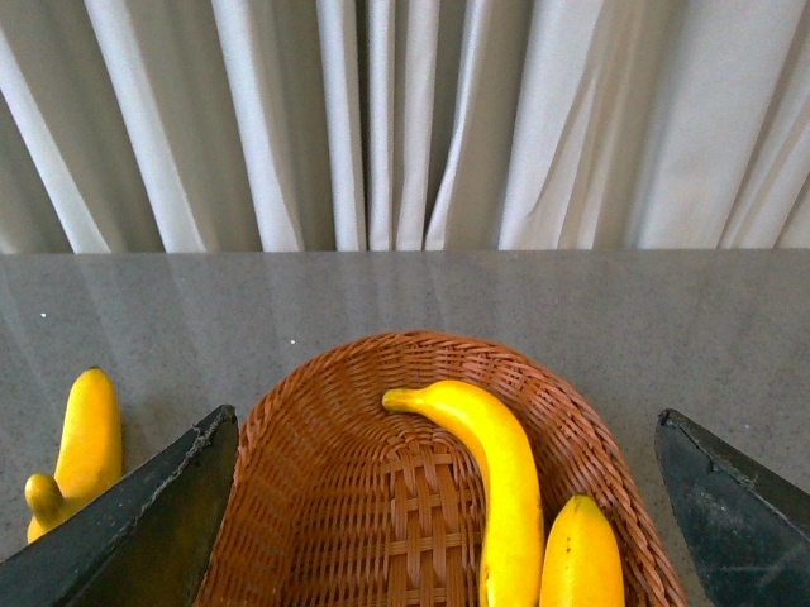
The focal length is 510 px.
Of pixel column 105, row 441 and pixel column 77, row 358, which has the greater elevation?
Pixel column 105, row 441.
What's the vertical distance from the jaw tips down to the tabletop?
226 millimeters.
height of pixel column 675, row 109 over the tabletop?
174 millimeters.
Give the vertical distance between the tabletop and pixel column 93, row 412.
36 millimeters.
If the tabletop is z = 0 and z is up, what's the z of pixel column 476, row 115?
169 millimeters.
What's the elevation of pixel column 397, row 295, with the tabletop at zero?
0 millimeters.
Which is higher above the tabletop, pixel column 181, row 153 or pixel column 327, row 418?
Pixel column 181, row 153.
